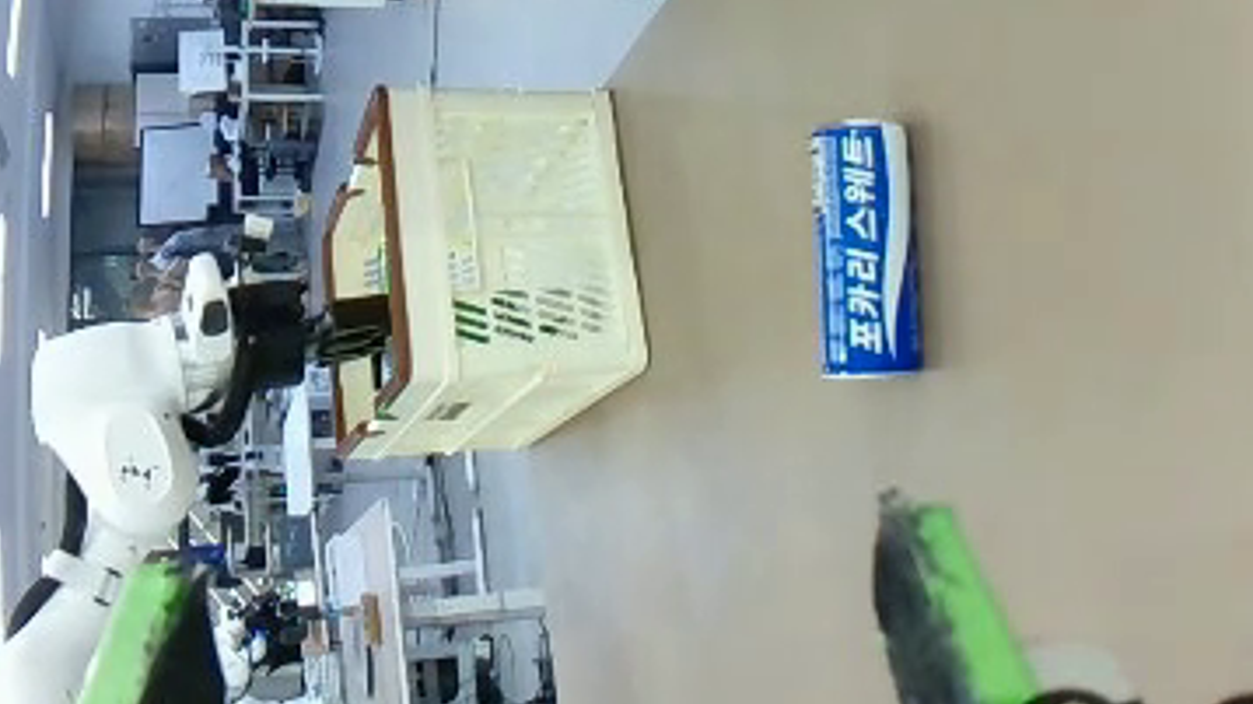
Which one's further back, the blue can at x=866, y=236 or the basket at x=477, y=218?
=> the basket
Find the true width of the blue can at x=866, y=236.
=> 45 millimetres
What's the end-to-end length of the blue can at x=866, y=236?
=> 118 millimetres
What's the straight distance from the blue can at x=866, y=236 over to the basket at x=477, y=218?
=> 317 millimetres
